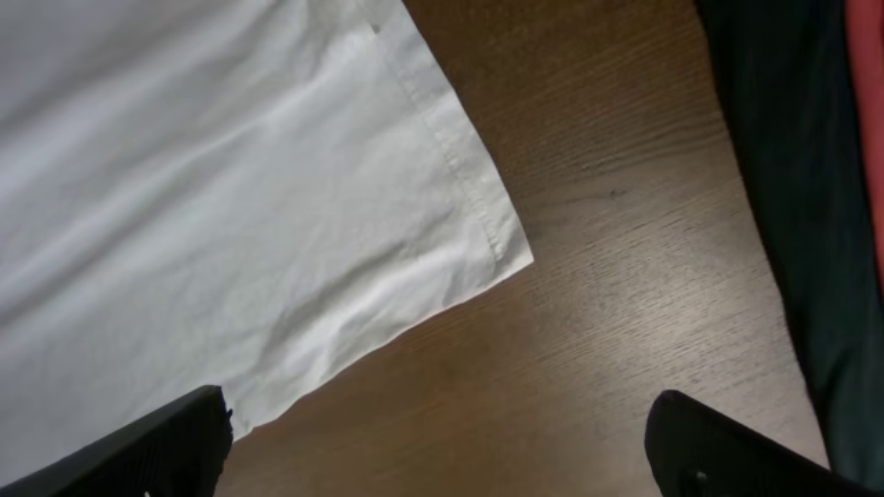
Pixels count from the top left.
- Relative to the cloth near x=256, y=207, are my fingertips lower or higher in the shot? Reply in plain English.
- In the shot, the fingertips appear lower than the cloth near x=256, y=207.
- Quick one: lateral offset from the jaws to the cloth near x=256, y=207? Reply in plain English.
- Taken left-right from the claw, the cloth near x=256, y=207 is located 9.4 centimetres left.
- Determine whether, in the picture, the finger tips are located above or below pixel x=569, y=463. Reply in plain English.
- In the picture, the finger tips are above pixel x=569, y=463.
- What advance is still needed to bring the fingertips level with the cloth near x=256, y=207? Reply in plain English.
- Along the gripper's pointing direction, the cloth near x=256, y=207 lies ahead of the fingertips by 14.4 centimetres.
